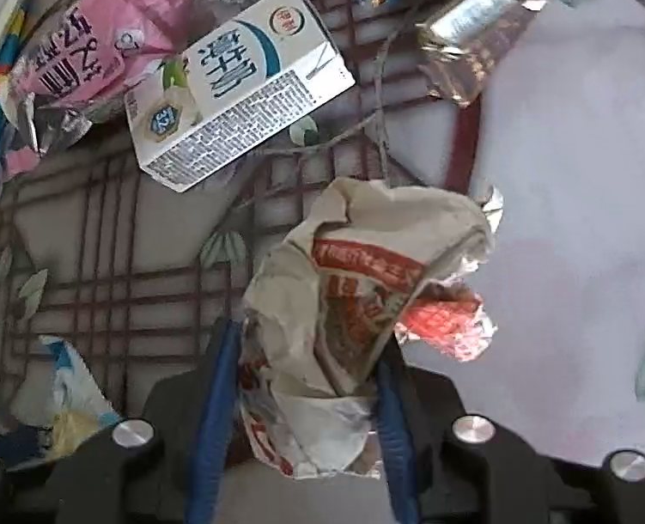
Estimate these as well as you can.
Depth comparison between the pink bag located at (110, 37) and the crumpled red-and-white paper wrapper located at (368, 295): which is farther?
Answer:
pink bag
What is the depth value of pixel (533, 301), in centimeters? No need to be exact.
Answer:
20
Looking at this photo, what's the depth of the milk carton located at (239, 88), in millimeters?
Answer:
231
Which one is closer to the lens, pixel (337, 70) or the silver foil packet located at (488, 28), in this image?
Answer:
silver foil packet located at (488, 28)
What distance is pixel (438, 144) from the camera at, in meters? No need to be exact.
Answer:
0.23
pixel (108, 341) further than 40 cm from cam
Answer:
No
